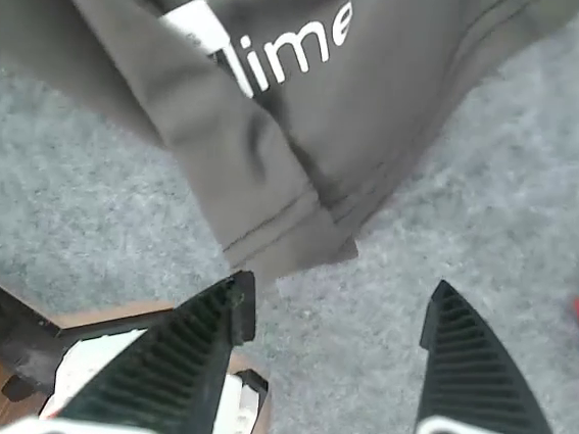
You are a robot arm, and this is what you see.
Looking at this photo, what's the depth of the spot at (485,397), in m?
~0.086 meters.

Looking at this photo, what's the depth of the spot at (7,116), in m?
~0.184 meters.

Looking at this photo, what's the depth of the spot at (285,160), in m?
~0.185 meters.

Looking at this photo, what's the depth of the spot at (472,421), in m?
~0.080 meters.

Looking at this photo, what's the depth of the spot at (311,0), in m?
~0.162 meters.

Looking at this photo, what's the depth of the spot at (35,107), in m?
~0.182 meters.

